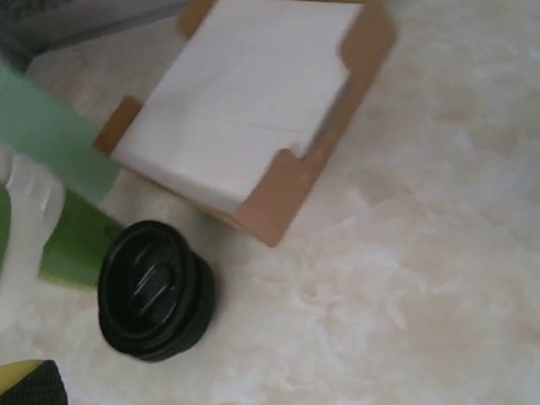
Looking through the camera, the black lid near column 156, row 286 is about 15.2 in away.
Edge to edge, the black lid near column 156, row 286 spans 3.5 in.
